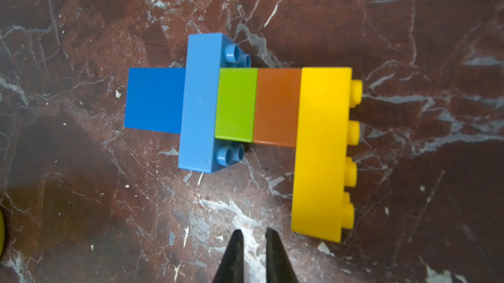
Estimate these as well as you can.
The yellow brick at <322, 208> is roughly 0.02 m across.
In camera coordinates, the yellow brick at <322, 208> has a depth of 0.08 m.
